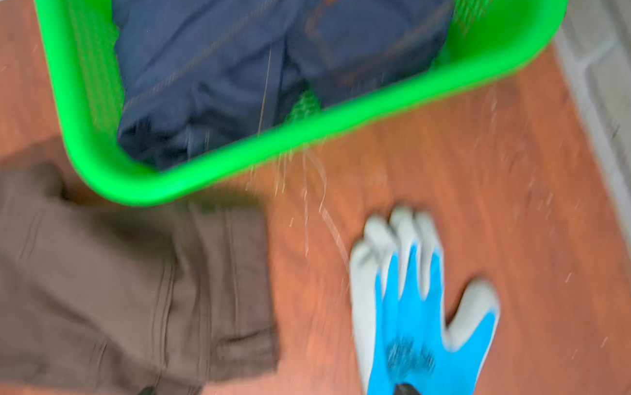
Q1. Does the surface at (2, 3) appear closer to the camera than the surface at (395, 22) in this picture? (yes/no)
A1. no

Q2. How far are the surface at (583, 338) and the surface at (395, 22) from each other?
A2. 30.2 centimeters

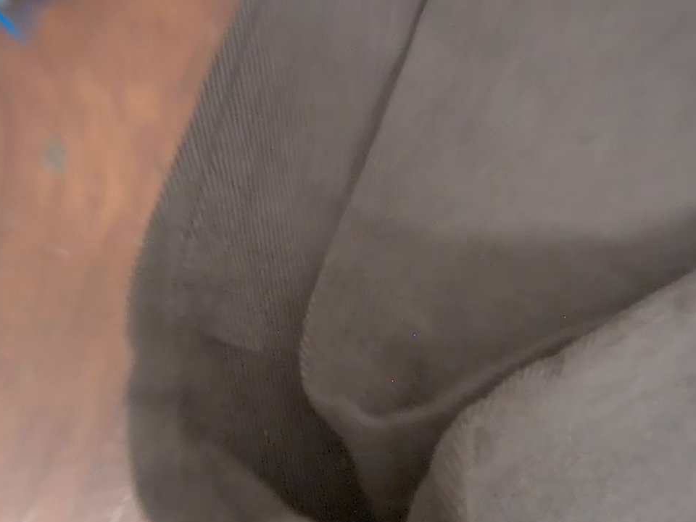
Q3. How far are the surface at (436, 91) and the surface at (445, 246) from each other?
A3. 3.8 centimeters

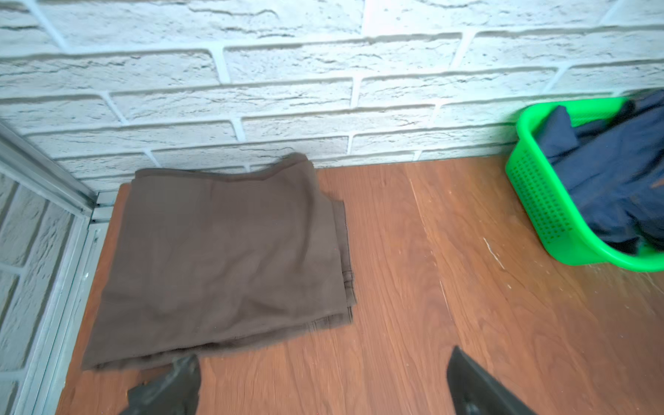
Q4. How far are the surface at (121, 393) and the surface at (295, 190) from each other?
A4. 33.5 centimeters

